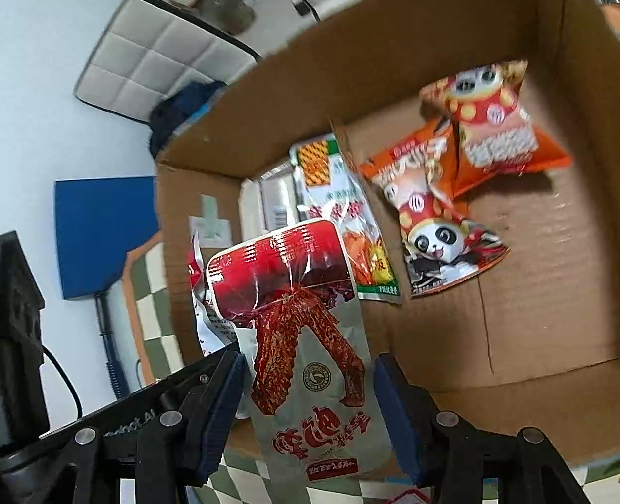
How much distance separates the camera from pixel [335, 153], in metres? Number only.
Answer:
0.239
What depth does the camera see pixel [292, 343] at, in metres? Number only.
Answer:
0.109
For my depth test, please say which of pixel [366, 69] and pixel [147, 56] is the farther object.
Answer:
pixel [147, 56]
